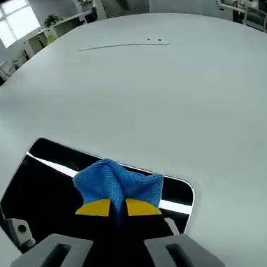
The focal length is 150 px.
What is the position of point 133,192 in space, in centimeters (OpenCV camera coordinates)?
(0.1, 4.7, 11.0)

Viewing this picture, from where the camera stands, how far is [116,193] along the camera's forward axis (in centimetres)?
10.6

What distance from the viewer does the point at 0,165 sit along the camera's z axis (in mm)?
185

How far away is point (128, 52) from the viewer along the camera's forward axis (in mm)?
341

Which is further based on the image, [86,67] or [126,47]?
[126,47]

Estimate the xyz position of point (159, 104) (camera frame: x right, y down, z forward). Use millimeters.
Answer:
(38, -42, 210)

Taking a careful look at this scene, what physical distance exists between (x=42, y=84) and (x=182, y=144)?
377 millimetres

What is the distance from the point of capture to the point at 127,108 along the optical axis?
214mm

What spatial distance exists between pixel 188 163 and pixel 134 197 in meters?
0.074

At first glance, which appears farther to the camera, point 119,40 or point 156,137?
point 119,40

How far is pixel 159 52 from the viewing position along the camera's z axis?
12.38 inches

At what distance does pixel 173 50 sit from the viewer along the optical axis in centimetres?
31.7

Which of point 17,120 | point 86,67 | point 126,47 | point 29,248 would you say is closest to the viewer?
point 29,248

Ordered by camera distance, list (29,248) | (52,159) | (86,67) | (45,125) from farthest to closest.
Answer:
1. (86,67)
2. (45,125)
3. (52,159)
4. (29,248)

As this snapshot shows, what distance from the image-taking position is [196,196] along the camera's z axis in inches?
5.06

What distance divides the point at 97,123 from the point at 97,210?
0.139m

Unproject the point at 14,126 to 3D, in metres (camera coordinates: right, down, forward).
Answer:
(-0.258, -0.015, 0.243)

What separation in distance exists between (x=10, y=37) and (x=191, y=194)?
17.117 ft

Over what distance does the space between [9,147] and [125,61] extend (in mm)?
309

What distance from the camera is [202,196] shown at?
128 millimetres

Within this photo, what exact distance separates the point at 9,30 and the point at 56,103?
500.2 cm

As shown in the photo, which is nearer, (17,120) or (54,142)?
(54,142)

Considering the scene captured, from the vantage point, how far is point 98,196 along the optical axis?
11.7 centimetres
